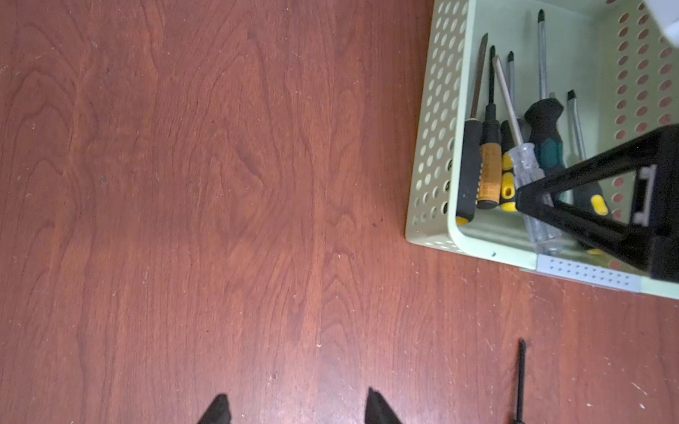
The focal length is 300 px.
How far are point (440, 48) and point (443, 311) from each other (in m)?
0.222

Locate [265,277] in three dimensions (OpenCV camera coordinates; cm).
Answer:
(-6.6, 5.4, 25.2)

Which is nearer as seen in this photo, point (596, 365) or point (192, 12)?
point (192, 12)

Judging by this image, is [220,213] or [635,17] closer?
[220,213]

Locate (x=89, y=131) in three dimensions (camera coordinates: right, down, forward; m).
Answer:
(-0.215, -0.065, 0.237)

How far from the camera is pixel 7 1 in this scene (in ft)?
0.784

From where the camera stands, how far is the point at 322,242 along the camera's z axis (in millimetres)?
270

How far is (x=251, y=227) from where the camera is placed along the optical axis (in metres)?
0.256

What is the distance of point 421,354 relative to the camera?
0.897 feet

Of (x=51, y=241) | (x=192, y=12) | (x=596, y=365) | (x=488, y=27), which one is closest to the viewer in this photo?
(x=51, y=241)

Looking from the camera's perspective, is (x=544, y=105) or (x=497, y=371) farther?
(x=544, y=105)

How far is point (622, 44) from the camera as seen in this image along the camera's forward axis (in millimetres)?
363

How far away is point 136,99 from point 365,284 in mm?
256

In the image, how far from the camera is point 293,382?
0.242m

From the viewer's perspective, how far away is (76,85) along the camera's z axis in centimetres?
24.1

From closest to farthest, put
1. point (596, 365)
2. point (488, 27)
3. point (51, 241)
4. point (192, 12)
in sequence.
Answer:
point (51, 241)
point (192, 12)
point (596, 365)
point (488, 27)

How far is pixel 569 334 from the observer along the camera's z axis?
0.312 meters

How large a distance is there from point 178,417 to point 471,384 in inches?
9.98

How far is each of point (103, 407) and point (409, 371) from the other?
0.830 ft

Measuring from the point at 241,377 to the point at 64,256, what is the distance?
171 millimetres

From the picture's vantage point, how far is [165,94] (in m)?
0.259

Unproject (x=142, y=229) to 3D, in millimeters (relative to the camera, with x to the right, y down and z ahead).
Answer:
(-167, 14, 233)

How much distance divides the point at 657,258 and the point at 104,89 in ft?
1.294
